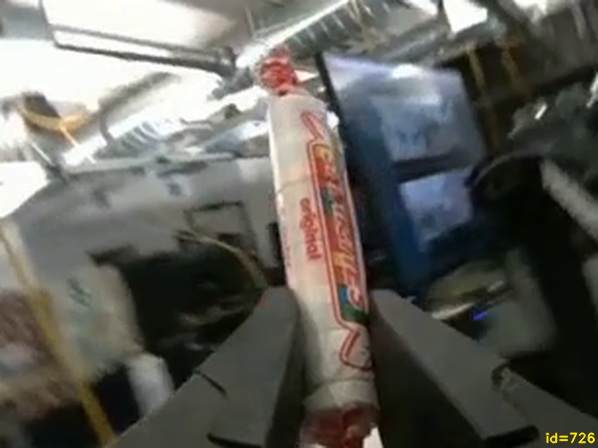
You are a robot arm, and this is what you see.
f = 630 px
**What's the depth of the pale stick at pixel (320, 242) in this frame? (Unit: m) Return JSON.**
{"estimate_m": 0.10}

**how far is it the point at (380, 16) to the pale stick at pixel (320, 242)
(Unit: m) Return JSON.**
{"estimate_m": 4.59}

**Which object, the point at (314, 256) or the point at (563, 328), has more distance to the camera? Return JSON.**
{"estimate": "point at (563, 328)"}

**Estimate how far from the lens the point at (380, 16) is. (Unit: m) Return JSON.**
{"estimate_m": 4.42}

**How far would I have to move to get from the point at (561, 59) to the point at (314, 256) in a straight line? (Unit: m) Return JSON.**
{"estimate_m": 4.32}

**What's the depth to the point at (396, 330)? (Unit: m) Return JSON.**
{"estimate_m": 0.08}

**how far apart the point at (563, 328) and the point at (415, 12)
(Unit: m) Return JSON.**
{"estimate_m": 4.11}

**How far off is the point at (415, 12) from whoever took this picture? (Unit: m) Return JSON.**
{"estimate_m": 4.29}

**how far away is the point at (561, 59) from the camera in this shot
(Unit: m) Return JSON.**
{"estimate_m": 3.96}

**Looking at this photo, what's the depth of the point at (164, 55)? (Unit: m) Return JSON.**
{"estimate_m": 4.35}

